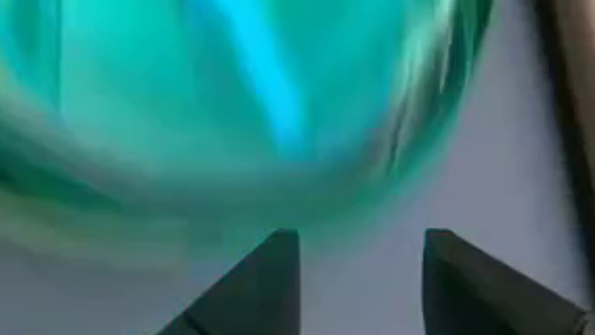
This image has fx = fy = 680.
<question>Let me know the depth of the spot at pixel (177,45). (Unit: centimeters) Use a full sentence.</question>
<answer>From where the picture was taken, the spot at pixel (177,45) is about 18.7 centimeters away.</answer>
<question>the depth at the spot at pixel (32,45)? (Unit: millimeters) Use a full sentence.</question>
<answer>The estimated depth of the spot at pixel (32,45) from the camera is 163 millimeters.</answer>
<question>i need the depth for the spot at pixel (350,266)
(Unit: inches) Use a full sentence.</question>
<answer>The spot at pixel (350,266) appears at a camera distance of 9.7 inches.</answer>
